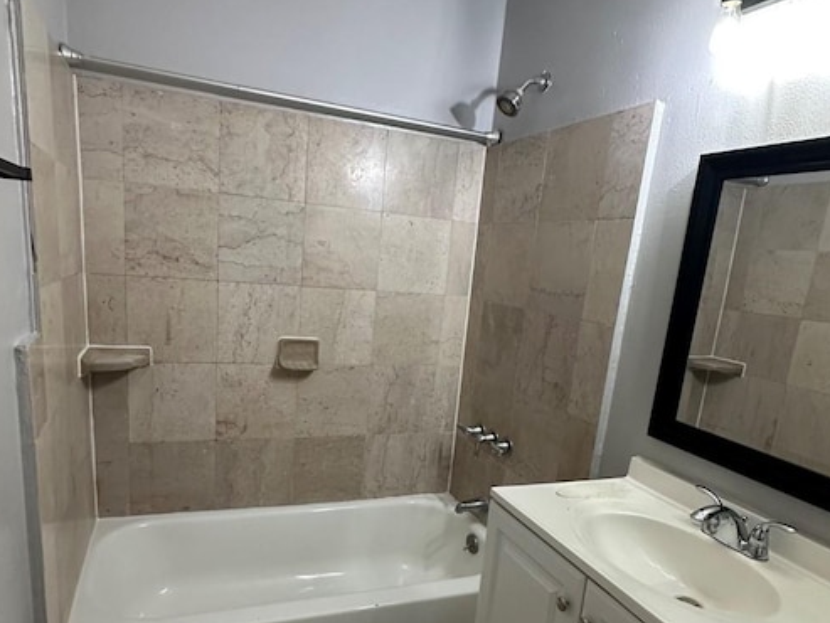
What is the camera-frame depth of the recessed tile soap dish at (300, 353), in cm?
219.9
